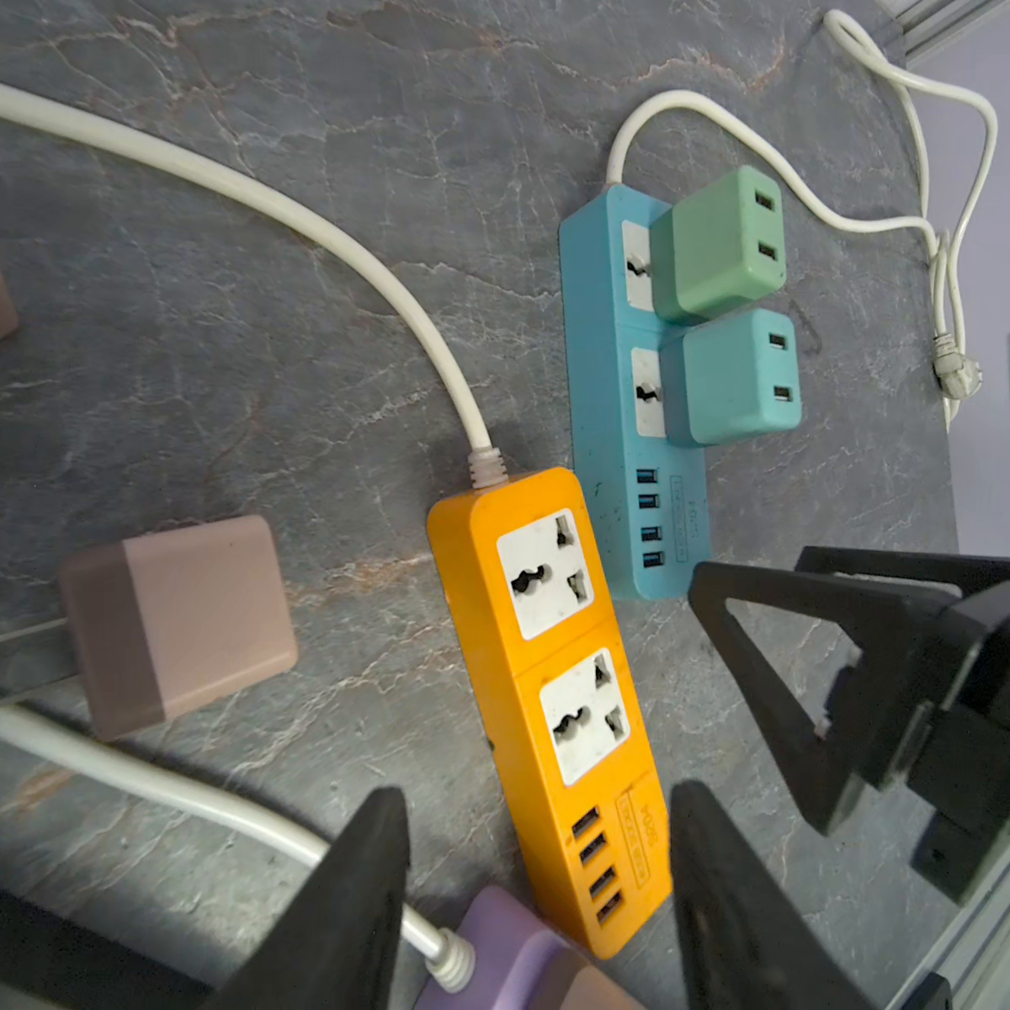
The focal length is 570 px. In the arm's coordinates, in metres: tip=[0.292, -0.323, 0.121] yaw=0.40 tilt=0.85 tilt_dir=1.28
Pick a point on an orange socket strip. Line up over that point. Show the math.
Orange socket strip: at (510, 538)
Where the gripper would land: (323, 715)
Gap right in the picture ≈ 0.047 m
Gap up in the picture ≈ 0.052 m
Picture right, in the arm's axes = (cos(yaw), sin(yaw)) = (cos(0.40), sin(0.40)) = (0.921, 0.389)
Picture up, in the arm's axes = (-sin(yaw), cos(yaw)) = (-0.389, 0.921)
Move = gap right × picture right + gap up × picture up = 0.047 × (0.921, 0.389) + 0.052 × (-0.389, 0.921) = (0.023, 0.066) m
New position = tip + move = (0.292, -0.323) + (0.023, 0.066) = (0.315, -0.257) m
Length of the move = √(0.023² + 0.066²) = 0.070 m
Lined up before moving (within 0.02 m)? 0.070 ≥ 0.02, so no
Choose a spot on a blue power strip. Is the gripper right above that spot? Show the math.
Blue power strip: at (639, 475)
Where the gripper would land: (323, 715)
Gap right in the picture ≈ 0.110 m
Gap up in the picture ≈ 0.078 m
Picture right, in the arm's axes = (cos(yaw), sin(yaw)) = (cos(0.40), sin(0.40)) = (0.921, 0.389)
Picture up, in the arm's axes = (-sin(yaw), cos(yaw)) = (-0.389, 0.921)
Move = gap right × picture right + gap up × picture up = 0.110 × (0.921, 0.389) + 0.078 × (-0.389, 0.921) = (0.071, 0.115) m
New position = tip + move = (0.292, -0.323) + (0.071, 0.115) = (0.363, -0.208) m
Length of the move = √(0.071² + 0.115²) = 0.135 m
Lined up (within 0.02 m)? 0.135 ≥ 0.02, so no
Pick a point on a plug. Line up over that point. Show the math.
Plug: at (717, 236)
Where the gripper would land: (323, 715)
Gap right in the picture ≈ 0.113 m
Gap up in the picture ≈ 0.156 m
Picture right, in the arm's axes = (cos(yaw), sin(yaw)) = (cos(0.40), sin(0.40)) = (0.921, 0.389)
Picture up, in the arm's axes = (-sin(yaw), cos(yaw)) = (-0.389, 0.921)
Move = gap right × picture right + gap up × picture up = 0.113 × (0.921, 0.389) + 0.156 × (-0.389, 0.921) = (0.043, 0.188) m
New position = tip + move = (0.292, -0.323) + (0.043, 0.188) = (0.335, -0.135) m
Length of the move = √(0.043² + 0.188²) = 0.193 m
Lined up before moving (within 0.02 m)? 0.193 ≥ 0.02, so no
